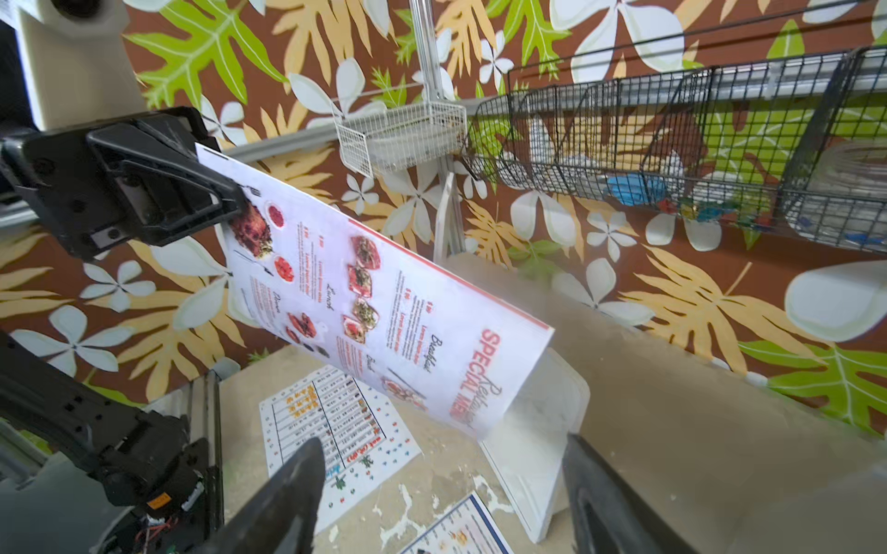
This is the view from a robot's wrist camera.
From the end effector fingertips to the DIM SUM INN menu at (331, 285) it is 0.122m.
